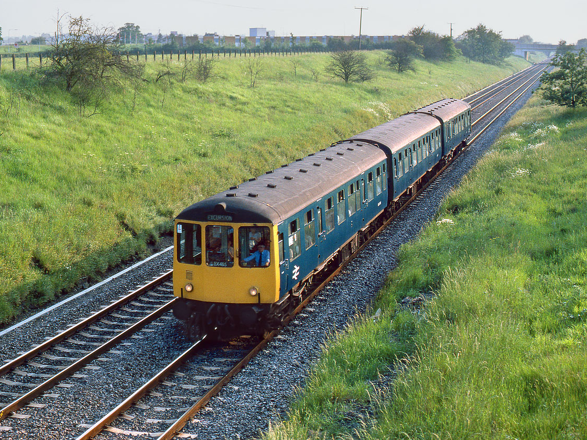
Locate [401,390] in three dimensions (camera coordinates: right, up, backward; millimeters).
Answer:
(1406, -2228, -7402)

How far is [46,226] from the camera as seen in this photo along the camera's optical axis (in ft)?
50.8

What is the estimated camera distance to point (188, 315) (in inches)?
413

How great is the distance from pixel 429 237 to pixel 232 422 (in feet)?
30.8

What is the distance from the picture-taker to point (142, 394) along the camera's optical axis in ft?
28.6

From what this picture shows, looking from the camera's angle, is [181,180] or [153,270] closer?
[153,270]

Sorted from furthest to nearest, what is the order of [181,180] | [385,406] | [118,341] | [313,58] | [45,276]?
[313,58] > [181,180] > [45,276] > [118,341] > [385,406]

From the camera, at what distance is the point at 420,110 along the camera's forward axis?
27814 mm

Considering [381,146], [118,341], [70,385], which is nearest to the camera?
[70,385]

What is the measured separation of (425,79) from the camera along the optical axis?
66.4m

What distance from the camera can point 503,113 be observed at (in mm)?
47518

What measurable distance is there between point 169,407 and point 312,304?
4.78 meters

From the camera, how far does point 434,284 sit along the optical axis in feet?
40.8

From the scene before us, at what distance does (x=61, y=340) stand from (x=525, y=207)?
13406 millimetres

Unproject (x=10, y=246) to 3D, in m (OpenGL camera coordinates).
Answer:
(-6.97, -0.66, -13.94)

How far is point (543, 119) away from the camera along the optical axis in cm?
3723

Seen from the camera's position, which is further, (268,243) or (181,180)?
(181,180)

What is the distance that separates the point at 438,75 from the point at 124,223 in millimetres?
62521

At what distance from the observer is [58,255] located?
569 inches

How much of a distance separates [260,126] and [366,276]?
19122mm

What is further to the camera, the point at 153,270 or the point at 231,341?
the point at 153,270

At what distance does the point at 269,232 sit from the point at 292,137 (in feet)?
67.5

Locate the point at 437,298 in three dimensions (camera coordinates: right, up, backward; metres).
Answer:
(2.68, -1.47, -10.55)
